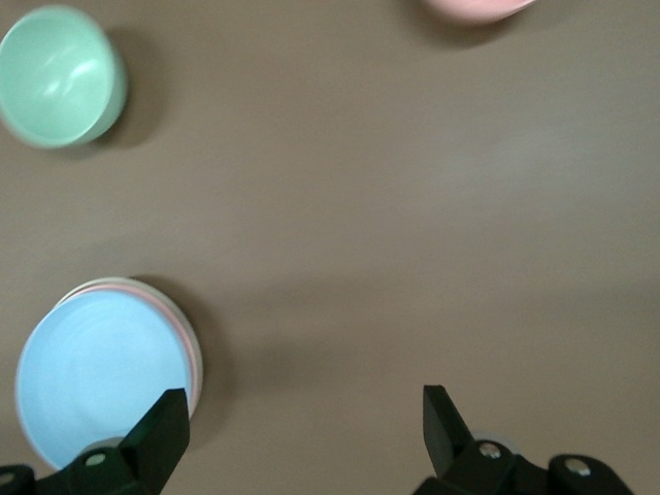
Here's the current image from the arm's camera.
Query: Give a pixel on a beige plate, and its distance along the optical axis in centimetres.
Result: 108,284, 42 centimeters
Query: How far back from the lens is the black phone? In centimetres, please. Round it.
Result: Not in frame
